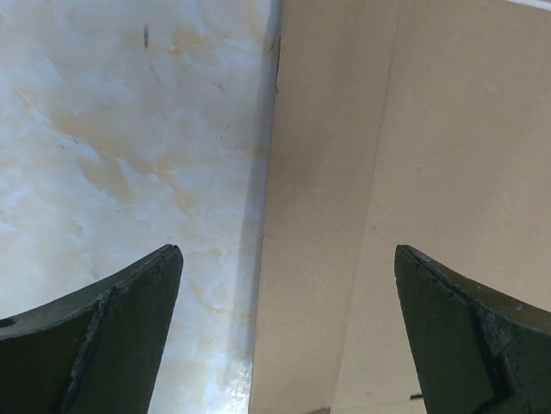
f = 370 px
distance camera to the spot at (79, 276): 19.2cm
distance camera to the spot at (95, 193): 18.0cm
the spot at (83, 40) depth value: 15.8cm
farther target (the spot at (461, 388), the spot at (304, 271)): the spot at (304, 271)
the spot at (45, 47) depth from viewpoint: 15.6cm
